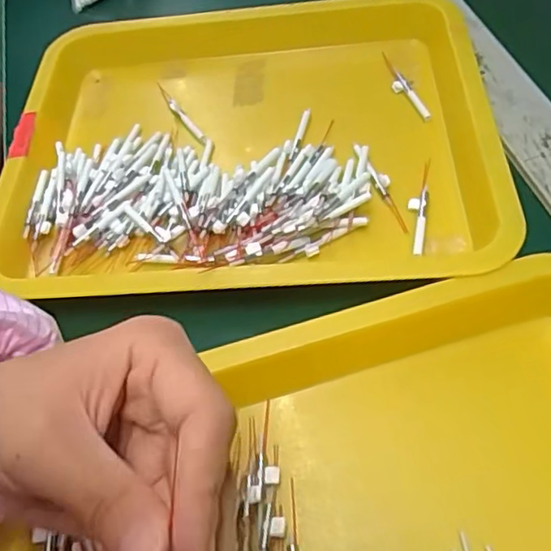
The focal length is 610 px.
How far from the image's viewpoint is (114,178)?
41.4cm

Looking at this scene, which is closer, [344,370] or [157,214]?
[344,370]

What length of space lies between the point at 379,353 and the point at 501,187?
120 millimetres

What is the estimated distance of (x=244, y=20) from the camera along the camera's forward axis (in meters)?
0.482

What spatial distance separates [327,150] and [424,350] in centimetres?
15.8

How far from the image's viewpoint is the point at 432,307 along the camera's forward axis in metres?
0.329

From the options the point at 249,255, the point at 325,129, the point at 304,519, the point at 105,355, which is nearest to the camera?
the point at 105,355

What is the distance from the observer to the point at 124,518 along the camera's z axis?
161 millimetres

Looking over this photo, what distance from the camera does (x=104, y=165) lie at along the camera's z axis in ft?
1.395

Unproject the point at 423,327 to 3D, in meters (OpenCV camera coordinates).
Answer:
(0.078, 0.026, 0.333)

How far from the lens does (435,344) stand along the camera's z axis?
34.1 cm

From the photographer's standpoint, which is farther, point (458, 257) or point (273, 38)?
point (273, 38)

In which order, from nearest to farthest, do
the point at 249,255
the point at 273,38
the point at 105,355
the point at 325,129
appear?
the point at 105,355, the point at 249,255, the point at 325,129, the point at 273,38

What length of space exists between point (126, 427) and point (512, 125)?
0.350 metres

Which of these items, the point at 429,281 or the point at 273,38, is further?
the point at 273,38

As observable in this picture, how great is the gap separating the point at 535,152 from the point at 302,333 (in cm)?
21.5

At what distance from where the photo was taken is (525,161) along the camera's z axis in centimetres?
40.9

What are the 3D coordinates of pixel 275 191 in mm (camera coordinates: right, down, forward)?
(0, -58, 403)

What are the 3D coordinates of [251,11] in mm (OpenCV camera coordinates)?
(-20, -219, 484)

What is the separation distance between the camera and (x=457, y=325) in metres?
0.337

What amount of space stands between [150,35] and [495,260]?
0.333 metres

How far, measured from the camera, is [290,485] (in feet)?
1.043

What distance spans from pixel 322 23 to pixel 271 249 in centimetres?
22.0
